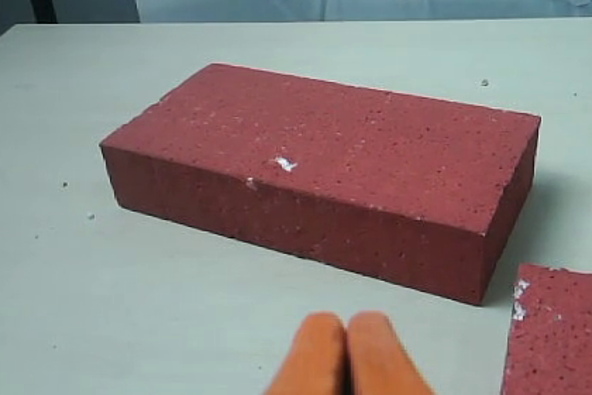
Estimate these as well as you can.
The brick @ (393, 186) lies ahead of the gripper tips, along the gripper axis, by 240 millimetres.
Relative to the gripper, the brick @ (393, 186) is on the right.
